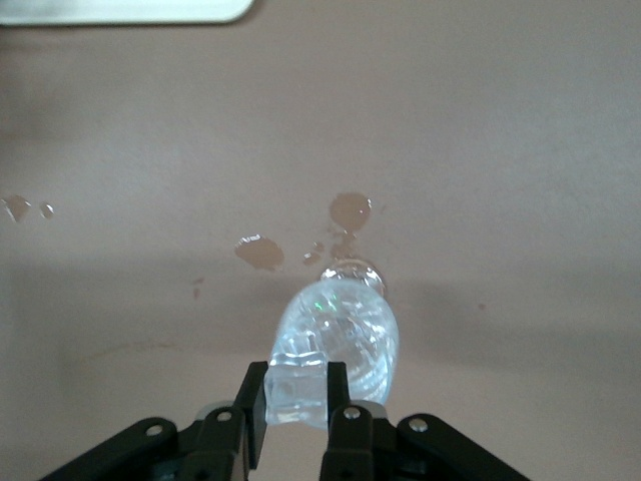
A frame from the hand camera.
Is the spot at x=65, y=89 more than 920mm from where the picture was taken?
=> No
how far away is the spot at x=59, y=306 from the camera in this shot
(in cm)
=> 44.2cm
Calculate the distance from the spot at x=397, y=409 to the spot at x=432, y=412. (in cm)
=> 3.5cm
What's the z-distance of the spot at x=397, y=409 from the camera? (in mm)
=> 398mm
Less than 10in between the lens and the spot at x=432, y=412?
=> No
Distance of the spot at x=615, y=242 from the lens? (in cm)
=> 35.6cm
